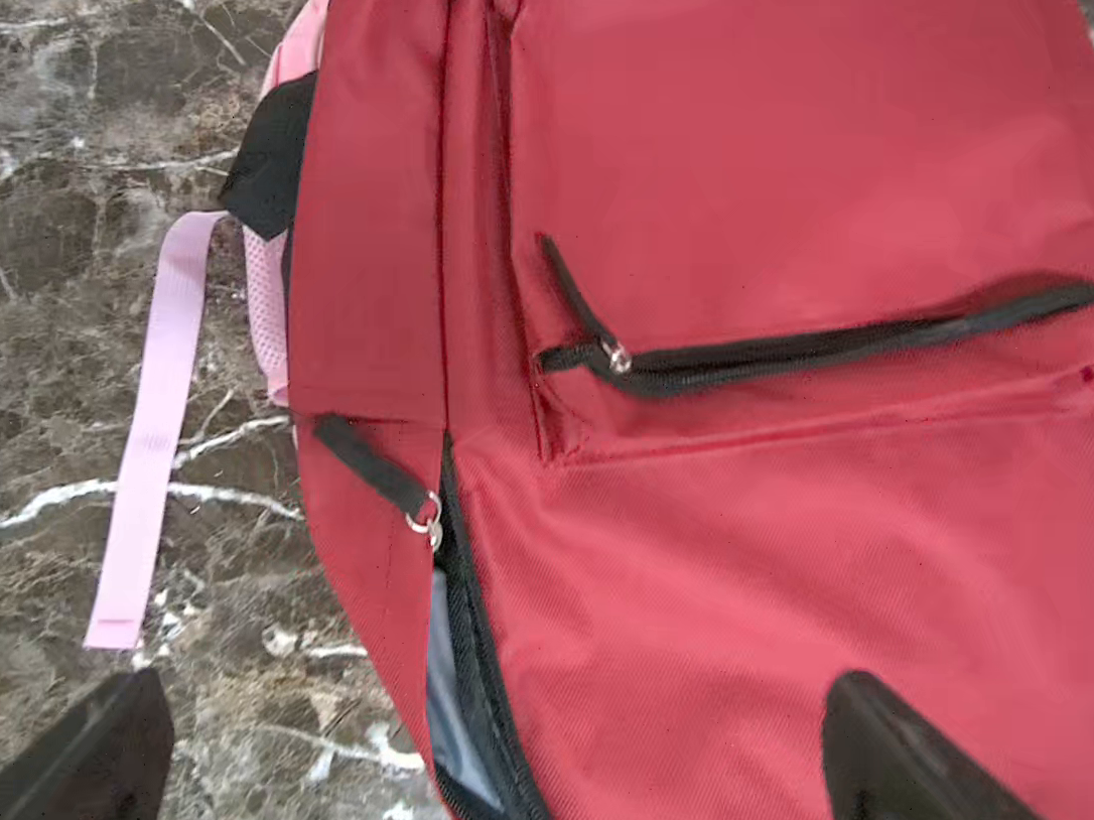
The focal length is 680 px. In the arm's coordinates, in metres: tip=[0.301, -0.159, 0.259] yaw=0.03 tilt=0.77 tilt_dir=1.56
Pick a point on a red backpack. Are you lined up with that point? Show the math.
Red backpack: at (795, 486)
Spot straight below the gripper: (476, 608)
Error right in the image ≈ 0.117 m
Error up in the image ≈ 0.038 m
Image right, in the arm's axes = (cos(yaw), sin(yaw)) = (cos(0.03), sin(0.03)) = (1.000, 0.030)
Image up, in the arm's axes = (-sin(yaw), cos(yaw)) = (-0.030, 1.000)
Move = error right · image right + error up · image up = 0.117 · (1.000, 0.030) + 0.038 · (-0.030, 1.000) = (0.116, 0.042) m
Goal = tip + move = (0.301, -0.159) + (0.116, 0.042) = (0.417, -0.117) m
Length of the move = √(0.116² + 0.042²) = 0.123 m
Lined up (within 0.02 m)? 0.123 ≥ 0.02, so no
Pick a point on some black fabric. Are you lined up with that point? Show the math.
Black fabric: at (265, 175)
Spot straight below the gripper: (476, 608)
Error right in the image ≈ -0.088 m
Error up in the image ≈ 0.157 m
Image right, in the arm's axes = (cos(yaw), sin(yaw)) = (cos(0.03), sin(0.03)) = (1.000, 0.030)
Image up, in the arm's axes = (-sin(yaw), cos(yaw)) = (-0.030, 1.000)
Move = error right · image right + error up · image up = -0.088 · (1.000, 0.030) + 0.157 · (-0.030, 1.000) = (-0.093, 0.154) m
Goal = tip + move = (0.301, -0.159) + (-0.093, 0.154) = (0.208, -0.005) m
Length of the move = √((-0.093)² + 0.154²) = 0.180 m
Lined up (within 0.02 m)? 0.180 ≥ 0.02, so no
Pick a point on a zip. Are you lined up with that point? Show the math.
Zip: at (661, 373)
Spot straight below the gripper: (476, 608)
Error right in the image ≈ 0.067 m
Error up in the image ≈ 0.075 m
Image right, in the arm's axes = (cos(yaw), sin(yaw)) = (cos(0.03), sin(0.03)) = (1.000, 0.030)
Image up, in the arm's axes = (-sin(yaw), cos(yaw)) = (-0.030, 1.000)
Move = error right · image right + error up · image up = 0.067 · (1.000, 0.030) + 0.075 · (-0.030, 1.000) = (0.065, 0.077) m
Goal = tip + move = (0.301, -0.159) + (0.065, 0.077) = (0.366, -0.082) m
Length of the move = √(0.065² + 0.077²) = 0.101 m
Lined up (within 0.02 m)? 0.101 ≥ 0.02, so no
